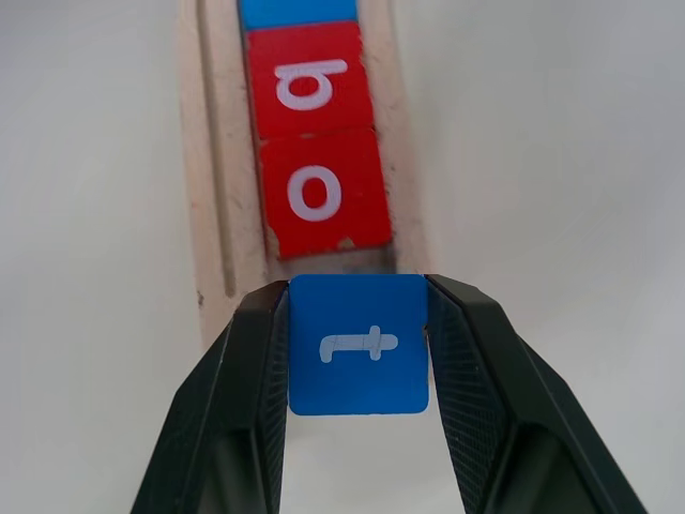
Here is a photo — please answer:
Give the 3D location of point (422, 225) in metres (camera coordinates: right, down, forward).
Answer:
(0.023, -0.008, 0.113)

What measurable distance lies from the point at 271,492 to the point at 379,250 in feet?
0.202

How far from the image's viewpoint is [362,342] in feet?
0.308

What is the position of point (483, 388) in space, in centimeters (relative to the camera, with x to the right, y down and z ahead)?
(2.2, 2.0, 6.4)

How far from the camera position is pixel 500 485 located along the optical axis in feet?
0.205

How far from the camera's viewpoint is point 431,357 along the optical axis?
0.312ft

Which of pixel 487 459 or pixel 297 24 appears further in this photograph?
pixel 297 24

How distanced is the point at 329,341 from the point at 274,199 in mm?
39

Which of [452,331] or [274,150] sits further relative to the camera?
[274,150]

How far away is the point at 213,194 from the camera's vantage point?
111 millimetres

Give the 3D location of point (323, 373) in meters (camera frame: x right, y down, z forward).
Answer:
(-0.003, 0.026, 0.094)

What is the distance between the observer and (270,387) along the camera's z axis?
0.065 m

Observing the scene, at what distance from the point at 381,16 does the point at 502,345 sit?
0.315 ft

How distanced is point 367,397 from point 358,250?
36 mm

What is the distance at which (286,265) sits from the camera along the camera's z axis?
0.109 m

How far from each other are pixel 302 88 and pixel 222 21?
0.031m

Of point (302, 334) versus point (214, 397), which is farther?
point (302, 334)

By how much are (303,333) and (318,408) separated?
1.7 cm

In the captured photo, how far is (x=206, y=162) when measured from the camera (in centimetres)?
11.2

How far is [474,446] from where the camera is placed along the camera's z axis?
6.9 centimetres

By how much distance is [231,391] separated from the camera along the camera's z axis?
0.204 feet
